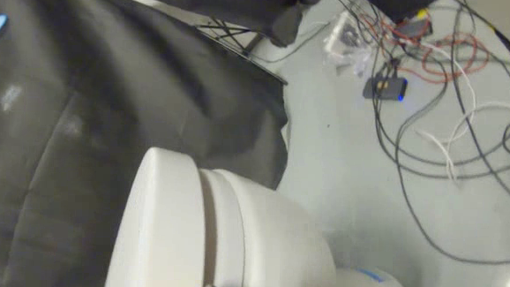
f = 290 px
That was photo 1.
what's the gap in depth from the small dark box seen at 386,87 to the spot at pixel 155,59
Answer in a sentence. The depth gap between the small dark box seen at 386,87 and the farther spot at pixel 155,59 is 23.4 centimeters.
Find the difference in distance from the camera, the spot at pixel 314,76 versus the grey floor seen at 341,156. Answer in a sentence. Along the optical axis, the spot at pixel 314,76 lies beyond the grey floor seen at 341,156 by 23.3 centimeters.
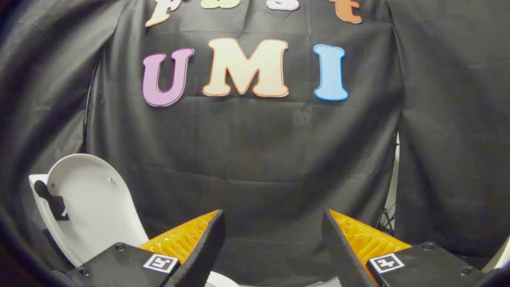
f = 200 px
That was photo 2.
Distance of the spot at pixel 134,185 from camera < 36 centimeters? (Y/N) N.
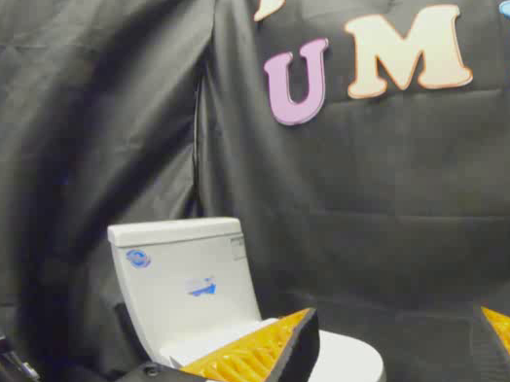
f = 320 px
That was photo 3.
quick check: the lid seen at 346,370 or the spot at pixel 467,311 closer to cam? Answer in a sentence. For the lid seen at 346,370 versus the spot at pixel 467,311, closer to the camera is the lid seen at 346,370.
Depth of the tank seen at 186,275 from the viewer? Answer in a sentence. The camera is separated from the tank seen at 186,275 by 70.5 centimeters.
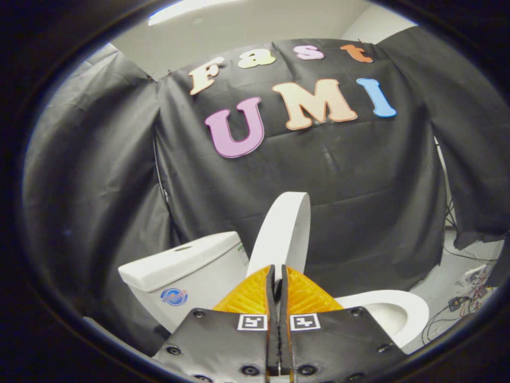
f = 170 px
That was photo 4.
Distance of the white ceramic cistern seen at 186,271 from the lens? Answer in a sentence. The z-distance from the camera to the white ceramic cistern seen at 186,271 is 24.6 centimeters.
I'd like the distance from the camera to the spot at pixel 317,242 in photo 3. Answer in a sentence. The estimated depth of the spot at pixel 317,242 in photo 3 from the camera is 95.2 centimeters.
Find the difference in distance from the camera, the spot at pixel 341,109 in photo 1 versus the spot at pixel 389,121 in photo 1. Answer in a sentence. Relative to the spot at pixel 389,121 in photo 1, the spot at pixel 341,109 in photo 1 is further back by 16.3 centimeters.
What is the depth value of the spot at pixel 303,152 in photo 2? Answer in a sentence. Measured from the camera, the spot at pixel 303,152 in photo 2 is 74.3 centimeters away.
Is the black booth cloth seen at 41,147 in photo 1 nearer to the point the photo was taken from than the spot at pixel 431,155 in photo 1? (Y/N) N.
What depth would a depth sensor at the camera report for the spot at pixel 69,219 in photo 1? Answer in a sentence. The camera is separated from the spot at pixel 69,219 in photo 1 by 57.9 centimeters.
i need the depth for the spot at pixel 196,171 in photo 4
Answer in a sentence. Along the camera's viewing axis, the spot at pixel 196,171 in photo 4 is 80.4 centimeters out.
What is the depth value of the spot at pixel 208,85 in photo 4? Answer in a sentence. From the lens, the spot at pixel 208,85 in photo 4 is about 78.3 centimeters away.
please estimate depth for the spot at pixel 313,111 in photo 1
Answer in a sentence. The spot at pixel 313,111 in photo 1 is at a depth of 81.8 centimeters.
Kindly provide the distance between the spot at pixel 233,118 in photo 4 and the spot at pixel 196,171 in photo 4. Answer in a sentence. A straight line from the spot at pixel 233,118 in photo 4 to the spot at pixel 196,171 in photo 4 would be 33.5 centimeters long.
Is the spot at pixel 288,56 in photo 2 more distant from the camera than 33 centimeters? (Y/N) Y.
